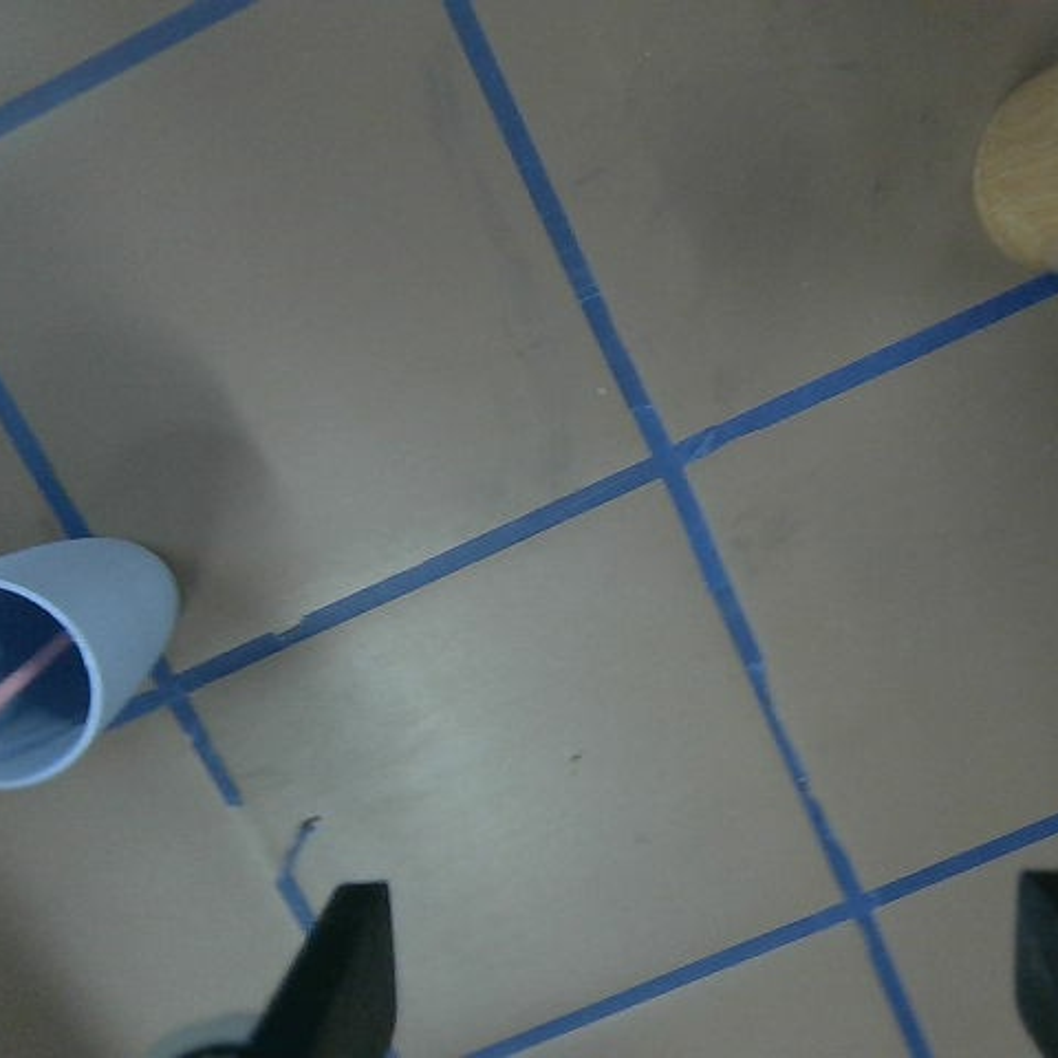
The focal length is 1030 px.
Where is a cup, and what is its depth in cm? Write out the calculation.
Pixel: (104, 594)
Endpoints: (45, 545), (45, 779)
Size in pixels = 779 - 545 = 234 px
True size ≈ 8.7 cm
Depth = focal length · true size / size in pixels = 1030 · 8.7 / 234 = 38.3 cm
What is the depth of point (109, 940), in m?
0.494
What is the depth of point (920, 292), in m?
0.429
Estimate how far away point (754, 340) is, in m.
0.432
